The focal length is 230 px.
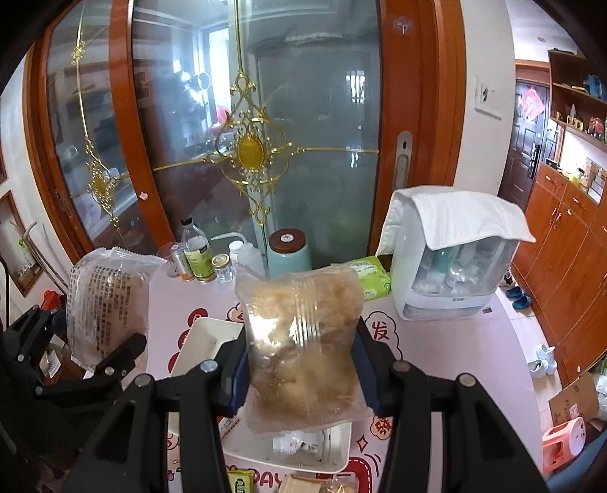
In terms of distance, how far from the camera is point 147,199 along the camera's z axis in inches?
22.08

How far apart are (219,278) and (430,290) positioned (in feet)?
1.787

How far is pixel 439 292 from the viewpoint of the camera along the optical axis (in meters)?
0.413

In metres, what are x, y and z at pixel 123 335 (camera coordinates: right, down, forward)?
(-0.130, 0.053, 0.122)

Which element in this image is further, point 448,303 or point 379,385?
point 448,303

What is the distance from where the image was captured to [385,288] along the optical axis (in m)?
0.535

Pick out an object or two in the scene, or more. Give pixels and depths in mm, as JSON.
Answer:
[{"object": "tray", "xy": [205, 337], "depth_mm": 447}]

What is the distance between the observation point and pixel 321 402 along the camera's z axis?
0.099m

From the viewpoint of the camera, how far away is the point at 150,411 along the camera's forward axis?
1.92 inches

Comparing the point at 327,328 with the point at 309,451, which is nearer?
the point at 327,328

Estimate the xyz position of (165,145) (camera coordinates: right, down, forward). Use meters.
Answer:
(-0.368, -0.308, 0.480)

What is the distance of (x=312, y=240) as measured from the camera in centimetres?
64.5

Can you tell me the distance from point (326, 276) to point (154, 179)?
2.172 feet

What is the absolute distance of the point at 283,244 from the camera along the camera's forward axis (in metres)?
0.529

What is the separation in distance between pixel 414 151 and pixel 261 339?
1.689ft

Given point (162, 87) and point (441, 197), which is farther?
point (162, 87)

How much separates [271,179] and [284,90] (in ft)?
0.714

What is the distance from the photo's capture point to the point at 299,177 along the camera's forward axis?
0.529 meters
